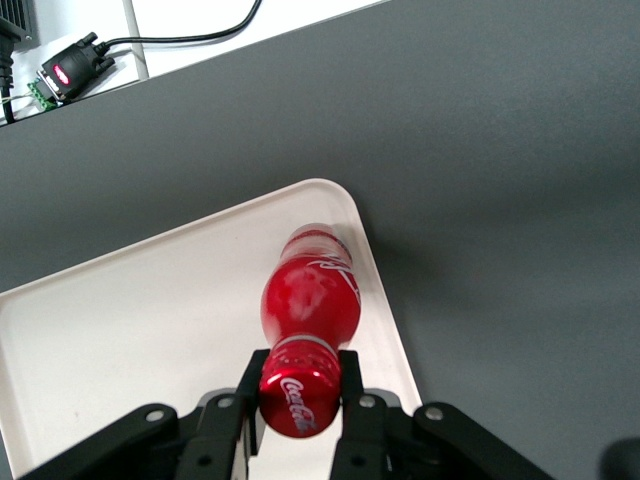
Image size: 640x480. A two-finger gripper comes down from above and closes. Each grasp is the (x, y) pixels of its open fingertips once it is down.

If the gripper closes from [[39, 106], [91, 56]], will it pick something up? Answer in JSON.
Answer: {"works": false, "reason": "finger_hits_object"}

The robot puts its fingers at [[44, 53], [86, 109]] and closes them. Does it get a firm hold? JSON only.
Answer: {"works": true}

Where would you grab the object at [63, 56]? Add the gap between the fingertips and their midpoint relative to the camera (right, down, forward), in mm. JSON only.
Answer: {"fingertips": [[48, 42], [96, 108]], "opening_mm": 78, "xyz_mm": [-225, -148, 341]}

